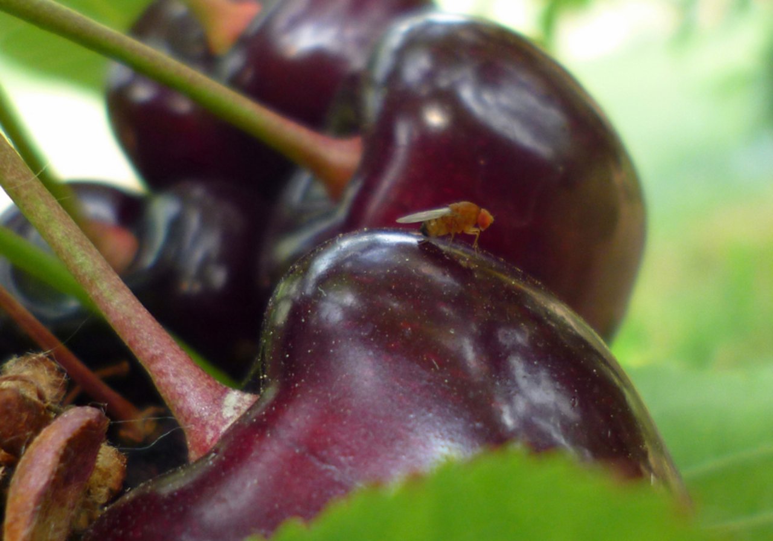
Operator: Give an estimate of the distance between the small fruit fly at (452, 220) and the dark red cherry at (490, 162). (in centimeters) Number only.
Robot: 1
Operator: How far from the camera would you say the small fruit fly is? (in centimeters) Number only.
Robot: 6
